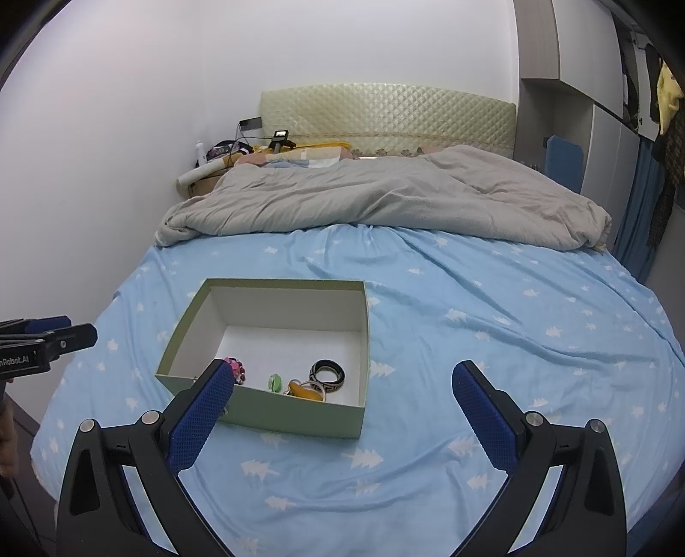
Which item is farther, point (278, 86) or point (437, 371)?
point (278, 86)

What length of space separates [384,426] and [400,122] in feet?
5.433

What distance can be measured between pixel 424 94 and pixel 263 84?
1.050 m

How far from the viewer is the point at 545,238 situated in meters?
0.605

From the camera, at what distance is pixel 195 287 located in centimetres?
52.9

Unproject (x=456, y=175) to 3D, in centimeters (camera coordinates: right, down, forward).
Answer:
(48.7, -46.0, 95.5)

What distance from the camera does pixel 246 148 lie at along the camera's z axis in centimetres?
152.7

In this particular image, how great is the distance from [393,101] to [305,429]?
1.716 meters

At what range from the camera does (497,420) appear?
0.202 ft

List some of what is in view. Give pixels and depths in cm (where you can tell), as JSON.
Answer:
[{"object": "pale green open box", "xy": [296, 414], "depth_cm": 24.5}, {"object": "black patterned bangle", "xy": [328, 371]}, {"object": "sheet", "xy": [492, 326], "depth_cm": 39.0}, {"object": "green charm", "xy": [275, 383], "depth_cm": 33.9}, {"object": "grey duvet", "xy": [385, 197], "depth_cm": 66.3}]

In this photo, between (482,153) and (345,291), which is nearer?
(345,291)

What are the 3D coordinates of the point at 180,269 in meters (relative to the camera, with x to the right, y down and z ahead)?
(-0.411, -0.042, 0.592)

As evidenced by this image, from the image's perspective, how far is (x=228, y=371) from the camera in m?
0.092

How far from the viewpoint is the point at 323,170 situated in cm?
107.2

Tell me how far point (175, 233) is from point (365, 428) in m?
0.735

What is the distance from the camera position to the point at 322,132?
147.0 cm

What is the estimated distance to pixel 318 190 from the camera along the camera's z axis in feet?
2.411

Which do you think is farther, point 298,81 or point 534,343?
point 298,81
